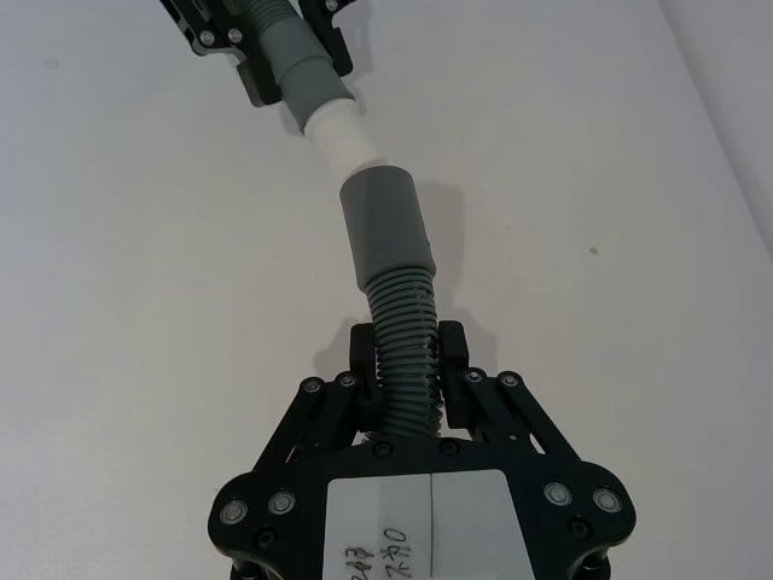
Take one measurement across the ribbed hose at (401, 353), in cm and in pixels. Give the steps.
Physical span ≈ 2.0 cm
Endpoints: (377, 356), (436, 350)
Span in pixels = √((436 − 377)² + (356 − 350)²) = 59 px
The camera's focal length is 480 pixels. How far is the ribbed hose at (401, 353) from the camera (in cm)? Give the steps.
Depth = focal length × physical span / span in pixels = 480 × 2.0 / 59 = 16.3 cm
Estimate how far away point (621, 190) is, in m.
0.300
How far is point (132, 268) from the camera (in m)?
0.236
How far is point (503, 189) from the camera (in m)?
0.285
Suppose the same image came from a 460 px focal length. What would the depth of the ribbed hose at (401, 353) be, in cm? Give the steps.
Depth = focal length × physical span / span in pixels = 460 × 2.0 / 59 = 15.6 cm
